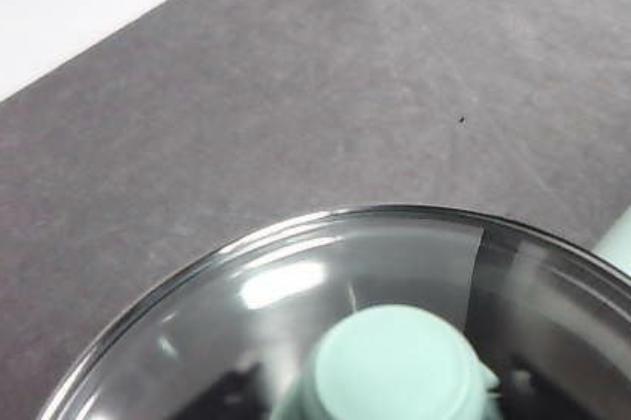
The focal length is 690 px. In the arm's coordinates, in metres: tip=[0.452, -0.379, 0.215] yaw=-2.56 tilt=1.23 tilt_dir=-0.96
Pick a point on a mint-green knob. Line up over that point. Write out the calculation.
Mint-green knob: pixel (393, 394)
Where the gripper would land: (386, 379)
Error right in the image ≈ 0.002 m
Error up in the image ≈ -0.010 m
Image right, in the arm's axes = (cos(yaw), sin(yaw)) = (cos(-2.56), sin(-2.56)) = (-0.836, -0.549)
Image up, in the arm's axes = (-sin(yaw), cos(yaw)) = (0.549, -0.836)
Move = error right × image right + error up × image up = 0.002 × (-0.836, -0.549) + (-0.010) × (0.549, -0.836) = (-0.007, 0.007) m
Target = tip + move = (0.452, -0.379) + (-0.007, 0.007) = (0.445, -0.372) m
Distance to move = √((-0.007)² + 0.007²) = 0.010 m
Lined up already (within 0.02 m)? 0.010 < 0.02, so yes
